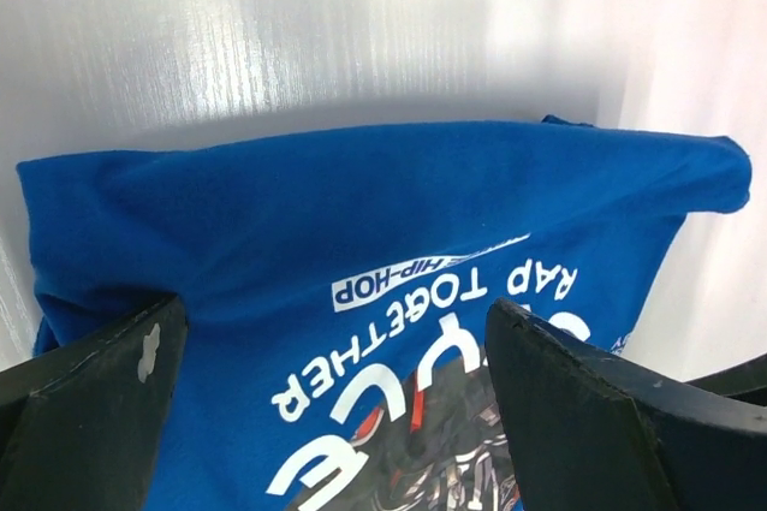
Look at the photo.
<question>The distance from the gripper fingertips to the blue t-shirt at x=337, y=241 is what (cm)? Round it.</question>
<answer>2cm</answer>
